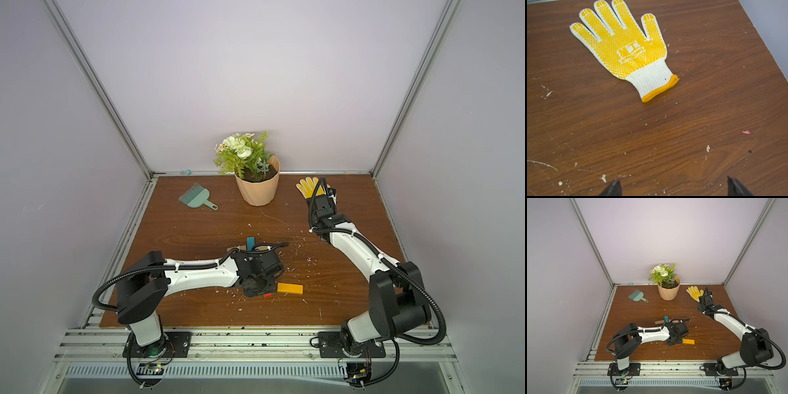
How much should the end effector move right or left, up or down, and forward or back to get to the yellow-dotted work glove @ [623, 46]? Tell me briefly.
0.091 meters left, 0.066 meters up and 0.227 meters forward, relative to the hand.
